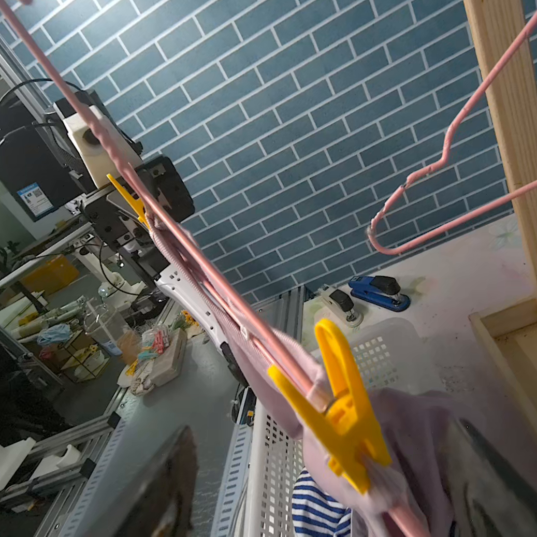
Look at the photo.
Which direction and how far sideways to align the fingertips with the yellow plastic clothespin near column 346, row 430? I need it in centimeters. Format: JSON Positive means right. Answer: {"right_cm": 1.0}
